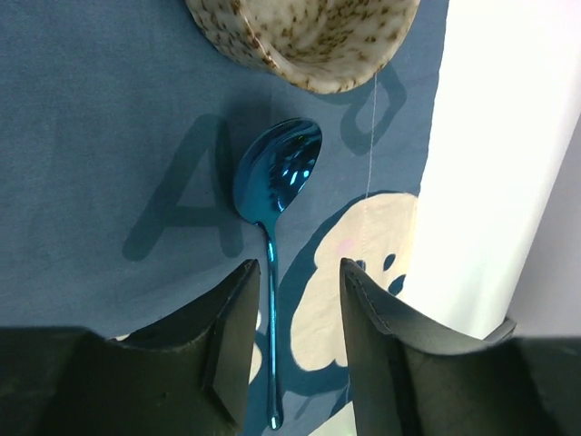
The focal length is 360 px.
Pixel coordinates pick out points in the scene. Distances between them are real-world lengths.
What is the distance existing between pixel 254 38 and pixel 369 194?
0.404ft

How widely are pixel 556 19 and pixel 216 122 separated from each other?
10.39 inches

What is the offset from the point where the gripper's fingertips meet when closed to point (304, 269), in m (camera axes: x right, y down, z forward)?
(0.004, 0.008, 0.039)

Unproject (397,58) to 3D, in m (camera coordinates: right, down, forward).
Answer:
(0.048, -0.076, 0.167)

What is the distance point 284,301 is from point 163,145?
10.5 cm

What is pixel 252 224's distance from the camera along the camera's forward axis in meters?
0.155

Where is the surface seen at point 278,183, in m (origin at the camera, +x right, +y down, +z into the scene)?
(-0.007, -0.014, 0.143)

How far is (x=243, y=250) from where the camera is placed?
15.8 cm

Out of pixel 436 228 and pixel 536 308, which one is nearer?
pixel 436 228

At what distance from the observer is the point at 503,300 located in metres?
0.451

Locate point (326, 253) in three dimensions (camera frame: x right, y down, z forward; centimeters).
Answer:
(1.7, 1.9, 19.4)

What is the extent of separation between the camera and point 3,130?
9.2 centimetres

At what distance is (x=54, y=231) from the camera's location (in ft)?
0.358

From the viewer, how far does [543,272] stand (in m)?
0.485

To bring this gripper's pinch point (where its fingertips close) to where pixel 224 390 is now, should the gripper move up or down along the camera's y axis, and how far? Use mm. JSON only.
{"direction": "down", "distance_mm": 20}

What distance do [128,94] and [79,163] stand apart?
0.026 metres

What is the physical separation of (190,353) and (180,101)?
0.088 meters

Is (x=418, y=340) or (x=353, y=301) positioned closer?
(x=418, y=340)

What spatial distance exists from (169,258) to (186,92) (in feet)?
0.204

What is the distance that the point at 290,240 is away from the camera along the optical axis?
0.173m

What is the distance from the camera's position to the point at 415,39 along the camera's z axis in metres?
0.169

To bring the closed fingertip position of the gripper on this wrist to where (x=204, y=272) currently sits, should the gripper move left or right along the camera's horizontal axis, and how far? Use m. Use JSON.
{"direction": "left", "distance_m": 0.039}

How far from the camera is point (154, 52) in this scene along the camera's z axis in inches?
4.18

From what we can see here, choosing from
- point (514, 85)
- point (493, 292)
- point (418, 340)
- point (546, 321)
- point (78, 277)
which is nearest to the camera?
point (418, 340)

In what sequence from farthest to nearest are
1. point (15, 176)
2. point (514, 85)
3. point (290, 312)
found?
point (514, 85)
point (290, 312)
point (15, 176)

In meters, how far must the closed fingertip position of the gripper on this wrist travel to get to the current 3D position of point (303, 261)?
0.036

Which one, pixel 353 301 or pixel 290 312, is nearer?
pixel 353 301
